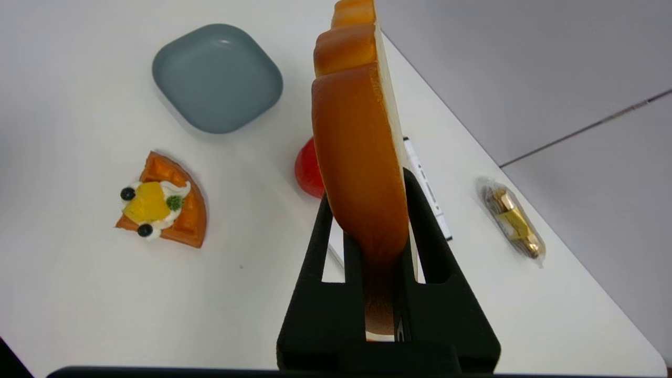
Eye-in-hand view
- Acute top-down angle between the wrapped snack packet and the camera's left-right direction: 60°
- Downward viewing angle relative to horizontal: 67°
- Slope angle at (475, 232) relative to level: 0°
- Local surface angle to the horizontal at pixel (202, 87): 4°
